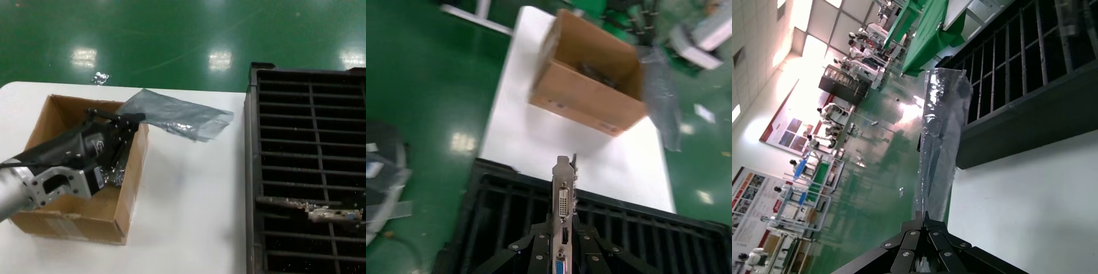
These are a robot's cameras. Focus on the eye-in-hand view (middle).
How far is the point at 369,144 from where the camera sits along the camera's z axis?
81.5 cm

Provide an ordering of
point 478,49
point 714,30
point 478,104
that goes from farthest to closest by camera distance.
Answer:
point 714,30
point 478,49
point 478,104

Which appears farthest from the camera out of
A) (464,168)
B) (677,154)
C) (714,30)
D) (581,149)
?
(714,30)

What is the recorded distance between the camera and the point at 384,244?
35.65 inches

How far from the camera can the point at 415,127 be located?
1166mm

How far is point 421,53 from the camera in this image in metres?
1.391

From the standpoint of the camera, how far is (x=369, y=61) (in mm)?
1226

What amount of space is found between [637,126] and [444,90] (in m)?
1.125

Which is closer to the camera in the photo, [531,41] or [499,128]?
[499,128]

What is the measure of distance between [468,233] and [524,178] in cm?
11.2

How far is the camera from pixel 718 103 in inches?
111.37

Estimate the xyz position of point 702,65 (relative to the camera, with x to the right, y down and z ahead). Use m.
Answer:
(1.950, -0.938, 2.837)

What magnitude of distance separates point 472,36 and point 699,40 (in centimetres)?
264.0

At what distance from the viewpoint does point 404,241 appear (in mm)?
933

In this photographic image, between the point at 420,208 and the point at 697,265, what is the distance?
1051 mm

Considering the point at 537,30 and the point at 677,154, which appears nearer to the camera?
the point at 537,30

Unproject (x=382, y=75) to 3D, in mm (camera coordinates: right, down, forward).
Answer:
(-925, -350, 1220)

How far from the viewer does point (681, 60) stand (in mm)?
2958

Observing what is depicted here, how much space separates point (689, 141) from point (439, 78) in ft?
7.339

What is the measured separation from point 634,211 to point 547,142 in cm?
27.1

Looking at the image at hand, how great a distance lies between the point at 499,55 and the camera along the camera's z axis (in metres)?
1.682

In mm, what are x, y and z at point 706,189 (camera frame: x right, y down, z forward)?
(1380, 454, 1956)
